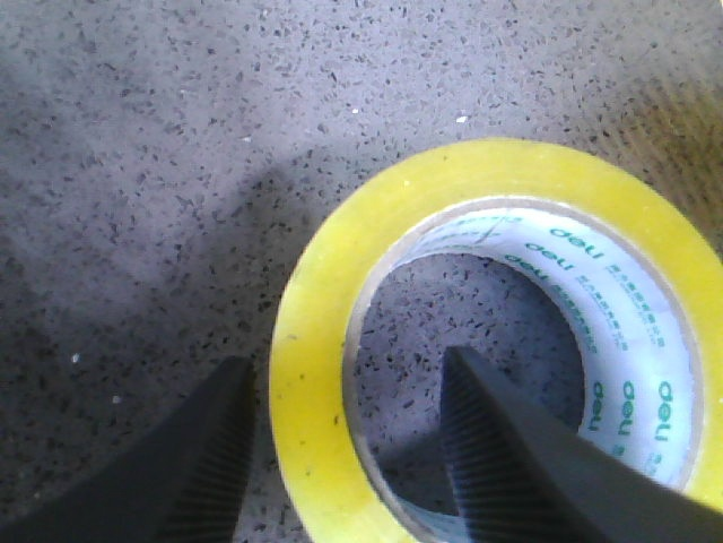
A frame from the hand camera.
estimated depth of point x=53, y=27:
7.4 in
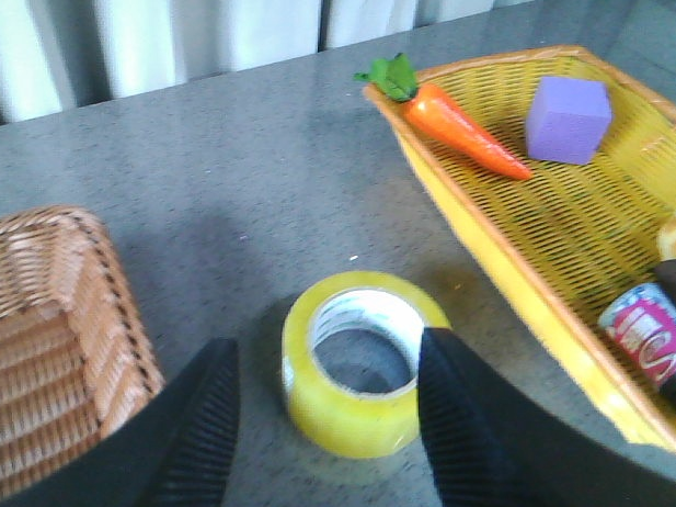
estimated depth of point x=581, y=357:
13.8 in
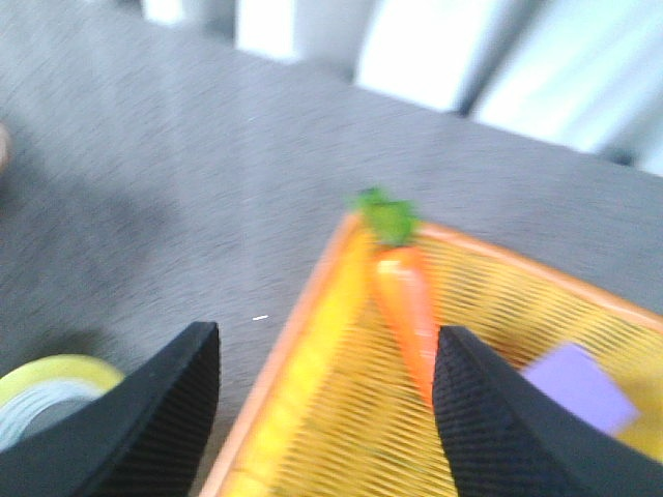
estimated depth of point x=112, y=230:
17.4 in
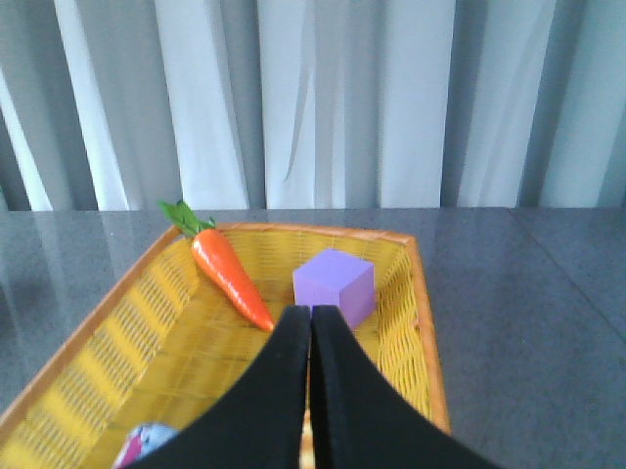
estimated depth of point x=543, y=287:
22.7 in
